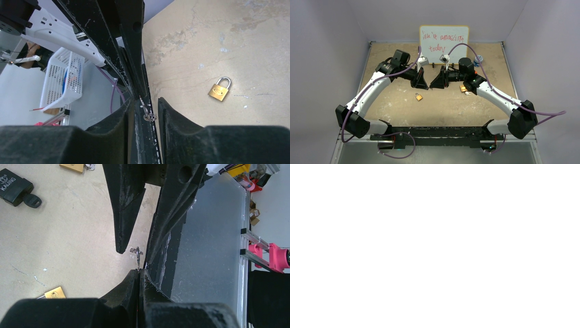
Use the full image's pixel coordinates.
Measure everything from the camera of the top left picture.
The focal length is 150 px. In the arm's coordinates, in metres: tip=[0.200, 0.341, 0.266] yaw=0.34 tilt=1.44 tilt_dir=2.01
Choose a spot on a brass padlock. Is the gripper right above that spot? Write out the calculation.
Brass padlock: pixel (219, 89)
Going straight down, the gripper lands at: (217, 135)
Offset right in the image ~ 0.031 m
Offset up in the image ~ 0.098 m
Image right, in the arm's axes = (cos(yaw), sin(yaw)) = (cos(0.34), sin(0.34)) = (0.943, 0.333)
Image up, in the arm's axes = (-sin(yaw), cos(yaw)) = (-0.333, 0.943)
Move = offset right * image right + offset up * image up = 0.031 * (0.943, 0.333) + 0.098 * (-0.333, 0.943) = (-0.003, 0.103) m
Target = tip + move = (0.200, 0.341) + (-0.003, 0.103) = (0.197, 0.444) m
Distance to move = sqrt((-0.003)**2 + 0.103**2) = 0.103 m
Lined up (within 0.02 m)? 0.103 >= 0.02, so no
